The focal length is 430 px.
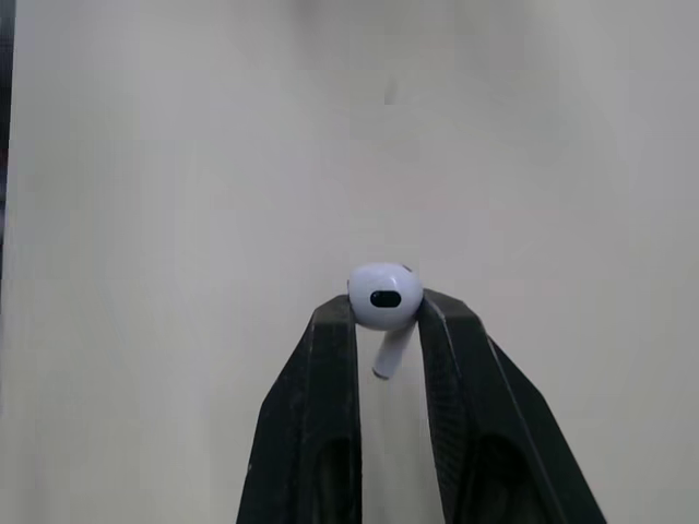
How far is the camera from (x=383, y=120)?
19.8 centimetres

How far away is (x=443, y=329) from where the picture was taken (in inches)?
3.01

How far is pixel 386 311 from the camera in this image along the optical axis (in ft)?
0.30

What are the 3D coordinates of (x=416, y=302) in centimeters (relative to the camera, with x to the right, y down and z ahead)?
(1.4, 0.8, 9.3)

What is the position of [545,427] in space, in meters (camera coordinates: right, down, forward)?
(0.028, 0.024, 0.062)

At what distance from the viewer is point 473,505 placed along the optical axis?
0.217 ft

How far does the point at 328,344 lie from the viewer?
2.88 inches

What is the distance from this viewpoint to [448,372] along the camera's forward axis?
7.2 centimetres

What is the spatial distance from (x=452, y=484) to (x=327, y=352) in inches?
1.15

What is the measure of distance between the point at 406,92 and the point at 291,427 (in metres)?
0.18

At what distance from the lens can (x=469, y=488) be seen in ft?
0.21

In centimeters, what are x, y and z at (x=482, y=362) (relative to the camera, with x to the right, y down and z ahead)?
(2.1, 1.6, 6.9)

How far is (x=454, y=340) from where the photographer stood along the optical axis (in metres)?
0.07

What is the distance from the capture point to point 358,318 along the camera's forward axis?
94 millimetres
